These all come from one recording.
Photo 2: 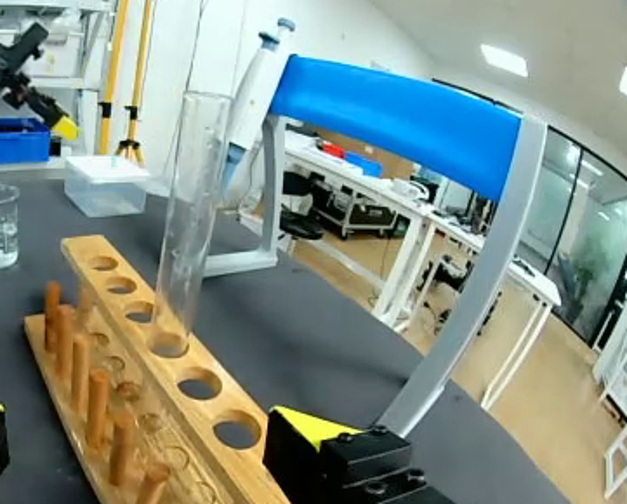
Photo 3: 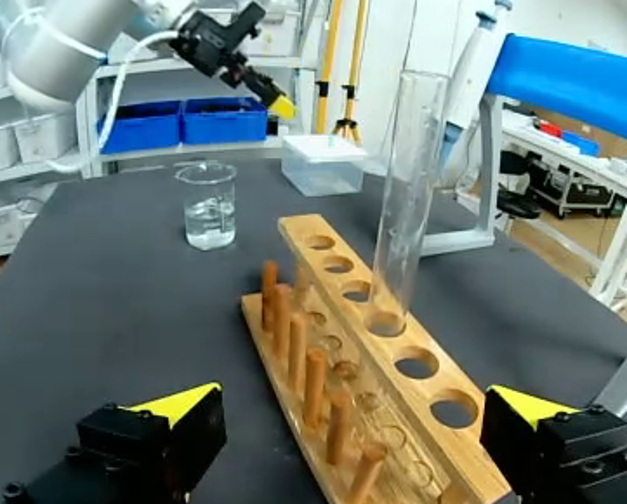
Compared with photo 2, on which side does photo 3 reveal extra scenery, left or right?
Left

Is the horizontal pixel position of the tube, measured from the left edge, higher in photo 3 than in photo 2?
Yes

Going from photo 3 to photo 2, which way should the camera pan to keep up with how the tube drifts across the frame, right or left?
Left

